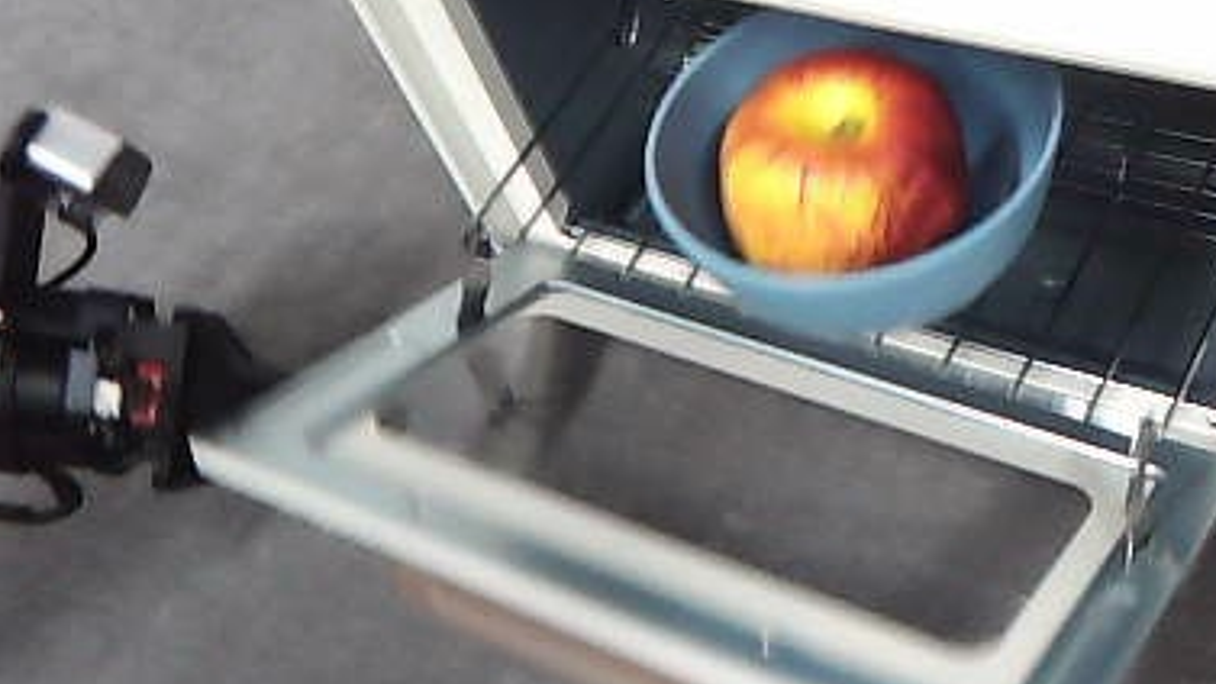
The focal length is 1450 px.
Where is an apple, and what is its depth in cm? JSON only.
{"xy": [846, 179], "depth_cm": 39.4}
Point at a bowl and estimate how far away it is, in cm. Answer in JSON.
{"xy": [1011, 98], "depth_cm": 40.1}
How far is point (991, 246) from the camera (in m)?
0.389
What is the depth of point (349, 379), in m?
0.518
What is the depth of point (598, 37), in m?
0.504
